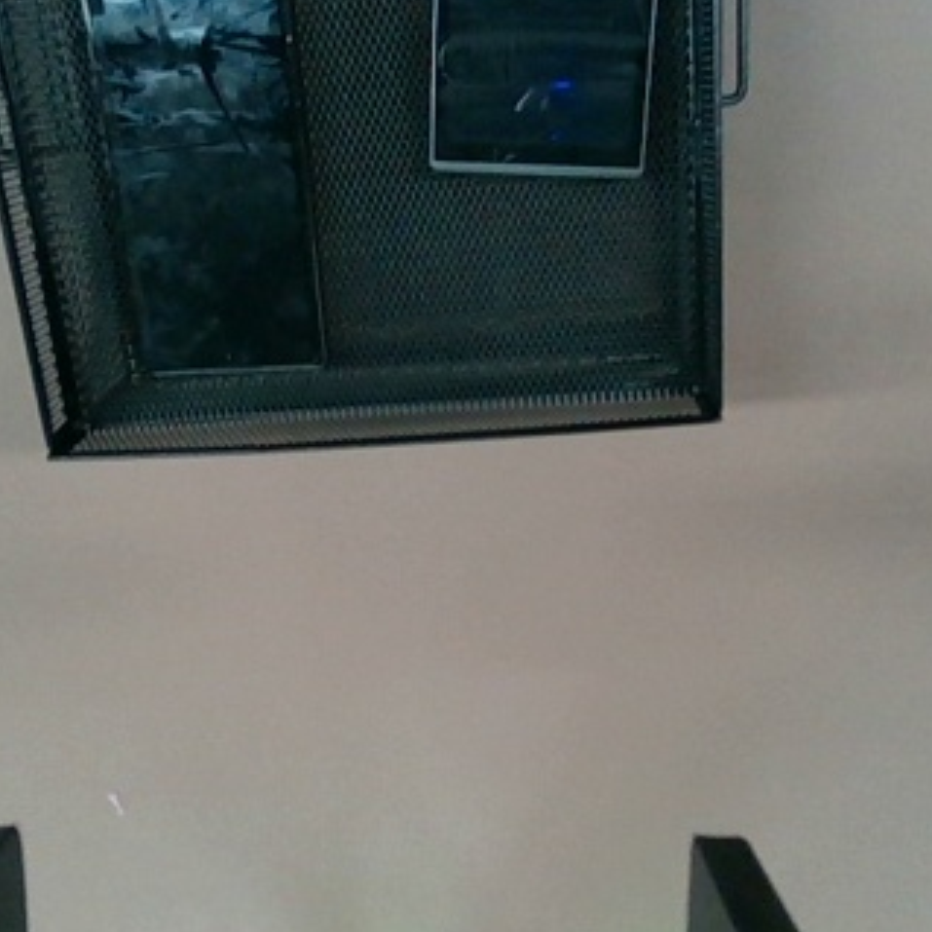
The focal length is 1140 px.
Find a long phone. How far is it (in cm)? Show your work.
Pixel: (197, 138)
Edge pixels: (109, 149), (293, 132)
Apparent size = √((293 - 109)² + (149 - 132)²) = 185 px
Actual size ≈ 6.8 cm
Distance = focal length × actual size / apparent size = 1140 × 6.8 / 185 = 41.9 cm
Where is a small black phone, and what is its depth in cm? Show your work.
Pixel: (544, 45)
Edge pixels: (432, 37), (654, 44)
Apparent size = √((654 - 432)² + (44 - 37)²) = 222 px
Actual size ≈ 7.3 cm
Distance = focal length × actual size / apparent size = 1140 × 7.3 / 222 = 37.5 cm
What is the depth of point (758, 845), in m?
0.630
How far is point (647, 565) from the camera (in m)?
0.579
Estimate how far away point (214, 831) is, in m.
0.654
